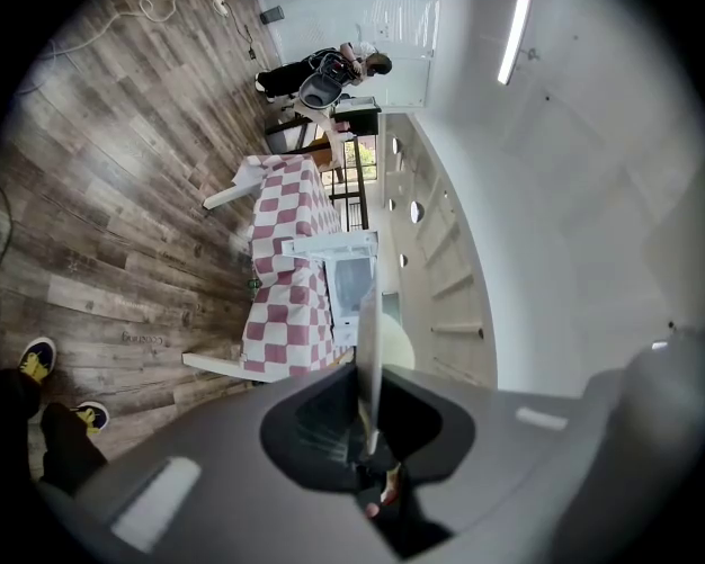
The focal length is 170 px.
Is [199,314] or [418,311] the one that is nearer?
[199,314]

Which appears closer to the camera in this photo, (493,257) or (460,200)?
(493,257)

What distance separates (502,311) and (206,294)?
247.2 centimetres

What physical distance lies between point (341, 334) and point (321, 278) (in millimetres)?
292

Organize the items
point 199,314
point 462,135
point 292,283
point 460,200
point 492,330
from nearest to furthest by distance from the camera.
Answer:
point 292,283 < point 199,314 < point 492,330 < point 460,200 < point 462,135

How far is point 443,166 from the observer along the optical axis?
1880 millimetres

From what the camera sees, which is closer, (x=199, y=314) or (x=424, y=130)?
(x=199, y=314)

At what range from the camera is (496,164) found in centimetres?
173.6

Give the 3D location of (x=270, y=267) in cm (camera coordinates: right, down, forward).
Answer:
(-31.1, -5.5, 61.2)

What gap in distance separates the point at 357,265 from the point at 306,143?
2.547 meters

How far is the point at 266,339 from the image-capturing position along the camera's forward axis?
54.4 cm

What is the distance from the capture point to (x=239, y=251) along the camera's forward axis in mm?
1174

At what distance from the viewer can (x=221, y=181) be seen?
936 mm

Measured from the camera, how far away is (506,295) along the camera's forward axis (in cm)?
138.8

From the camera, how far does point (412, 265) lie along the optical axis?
5568mm

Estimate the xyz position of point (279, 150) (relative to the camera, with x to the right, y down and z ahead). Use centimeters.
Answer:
(-91.6, -164.6, 171.6)

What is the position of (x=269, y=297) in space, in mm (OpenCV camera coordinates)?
(-301, 58, 583)

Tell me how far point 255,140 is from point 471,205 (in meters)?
2.462

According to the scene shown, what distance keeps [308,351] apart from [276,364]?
0.406ft

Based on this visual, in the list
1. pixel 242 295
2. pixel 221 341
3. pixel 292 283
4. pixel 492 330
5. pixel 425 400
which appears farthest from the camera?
pixel 492 330

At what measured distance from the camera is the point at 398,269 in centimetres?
559.5

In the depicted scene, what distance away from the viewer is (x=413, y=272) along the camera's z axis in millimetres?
5523

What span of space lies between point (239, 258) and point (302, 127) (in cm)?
262.8
